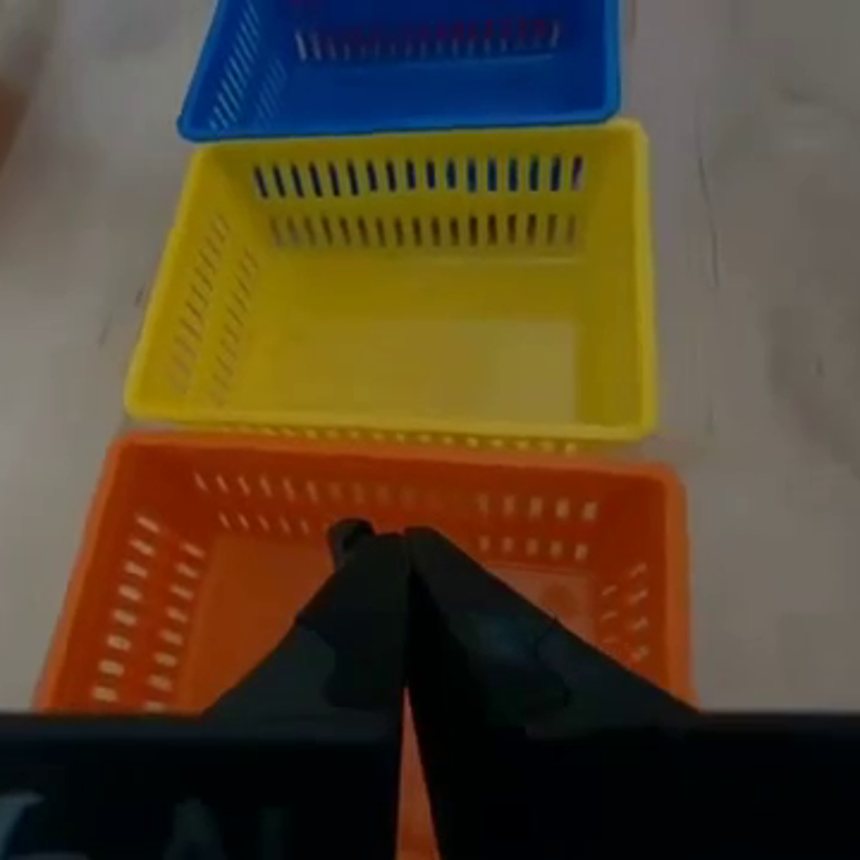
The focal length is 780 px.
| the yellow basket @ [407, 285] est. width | 151 mm. |
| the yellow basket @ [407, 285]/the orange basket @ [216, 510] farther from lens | The yellow basket. |
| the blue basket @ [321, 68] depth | 360 mm. |
